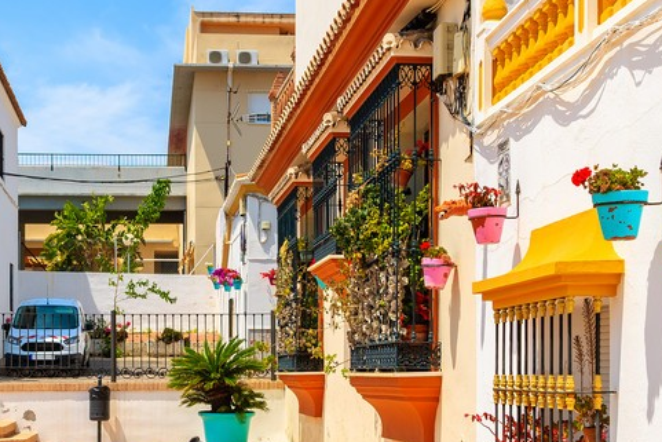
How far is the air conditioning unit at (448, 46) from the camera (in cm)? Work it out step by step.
Endpoints: (450, 22), (450, 74)
True span: about 29.7 cm
Apparent span = 74 - 22 = 52 px
Focal length: about 1580 px
Depth = focal length * true span / apparent span = 1580 * 29.7 / 52 = 902.4 cm
